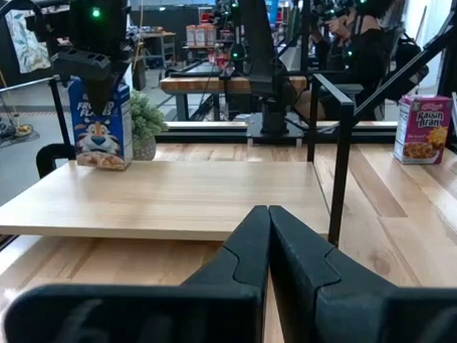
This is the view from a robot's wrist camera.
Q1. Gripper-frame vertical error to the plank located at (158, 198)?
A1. It's 12.7 centimetres down.

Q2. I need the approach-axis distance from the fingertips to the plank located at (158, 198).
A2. The plank located at (158, 198) is 27.8 centimetres ahead.

